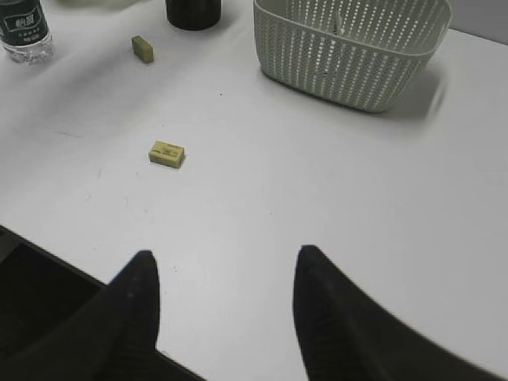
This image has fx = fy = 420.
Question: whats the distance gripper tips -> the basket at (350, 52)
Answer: It measures 381 mm.

